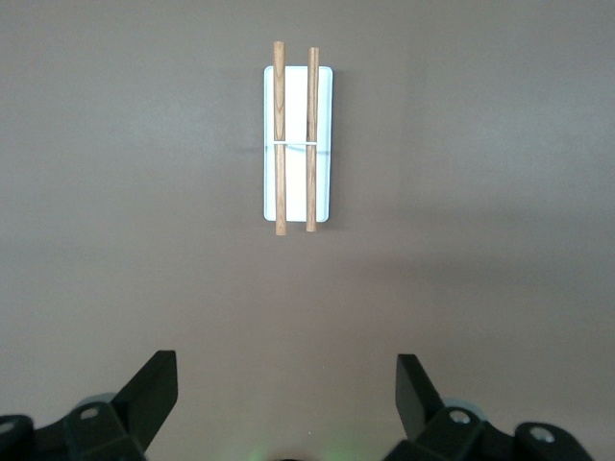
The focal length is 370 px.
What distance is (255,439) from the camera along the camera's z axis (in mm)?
691

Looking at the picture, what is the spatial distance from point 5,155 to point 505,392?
0.95 m

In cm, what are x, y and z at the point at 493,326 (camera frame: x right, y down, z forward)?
(31.5, 15.7, 63.7)

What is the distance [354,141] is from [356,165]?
38 millimetres

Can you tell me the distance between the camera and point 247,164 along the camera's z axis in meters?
0.60

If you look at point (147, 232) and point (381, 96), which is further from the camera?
point (147, 232)

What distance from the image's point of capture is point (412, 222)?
0.61m

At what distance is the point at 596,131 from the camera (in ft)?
1.89

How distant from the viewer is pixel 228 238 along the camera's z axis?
2.058 ft

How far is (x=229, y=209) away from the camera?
2.030 feet

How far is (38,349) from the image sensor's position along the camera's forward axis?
2.211 ft

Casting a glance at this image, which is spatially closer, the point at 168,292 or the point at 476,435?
the point at 476,435

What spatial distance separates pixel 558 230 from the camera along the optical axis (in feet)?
1.98

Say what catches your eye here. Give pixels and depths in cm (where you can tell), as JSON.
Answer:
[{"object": "rack", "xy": [299, 145]}, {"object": "brown tabletop", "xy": [461, 192], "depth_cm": 60.1}]

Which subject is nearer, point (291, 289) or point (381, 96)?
point (381, 96)

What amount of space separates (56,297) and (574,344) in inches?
35.80

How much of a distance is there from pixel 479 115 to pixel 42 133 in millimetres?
705

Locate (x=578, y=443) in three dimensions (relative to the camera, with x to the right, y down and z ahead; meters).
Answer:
(0.073, 0.057, 0.102)
